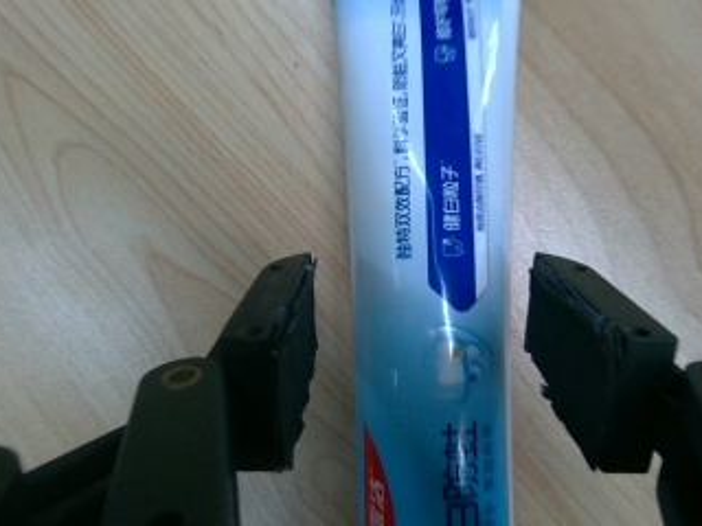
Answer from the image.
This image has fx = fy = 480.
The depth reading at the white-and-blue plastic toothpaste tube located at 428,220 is 0.11 m.
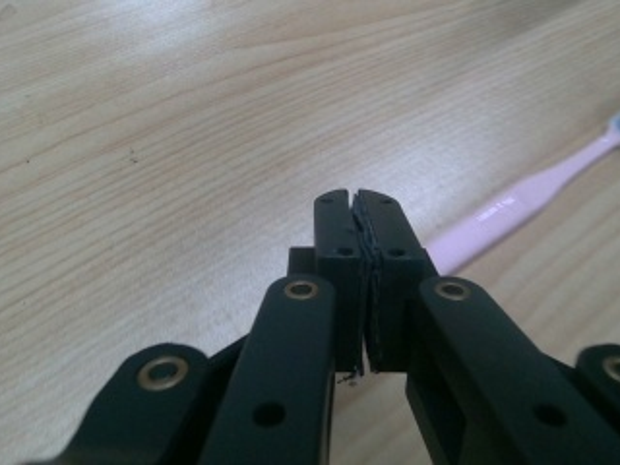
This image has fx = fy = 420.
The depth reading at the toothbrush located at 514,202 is 0.15 m.
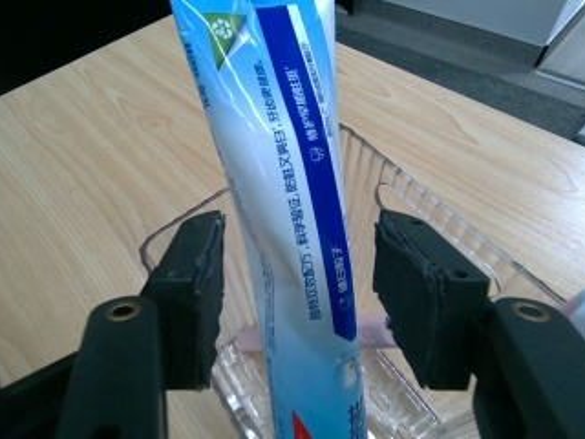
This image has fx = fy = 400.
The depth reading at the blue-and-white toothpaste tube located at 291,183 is 0.12 m.
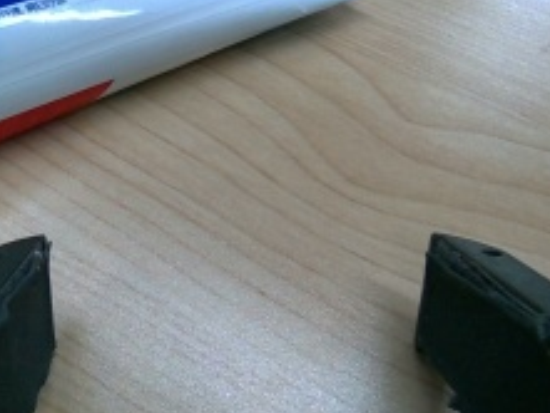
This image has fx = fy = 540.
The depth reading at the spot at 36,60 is 0.11 m.
